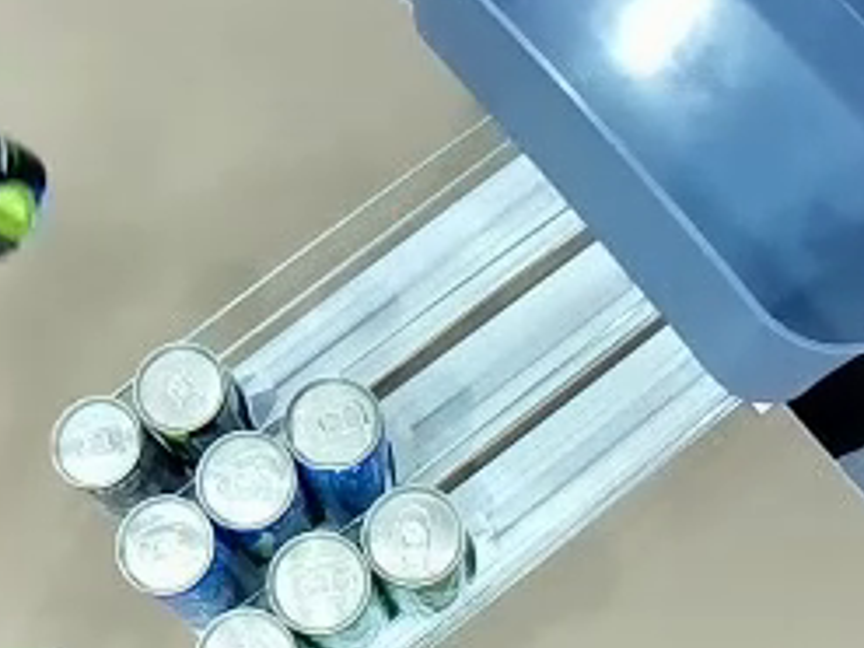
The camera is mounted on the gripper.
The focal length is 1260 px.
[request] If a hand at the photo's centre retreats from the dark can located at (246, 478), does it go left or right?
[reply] right
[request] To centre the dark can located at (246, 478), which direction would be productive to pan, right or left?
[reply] left
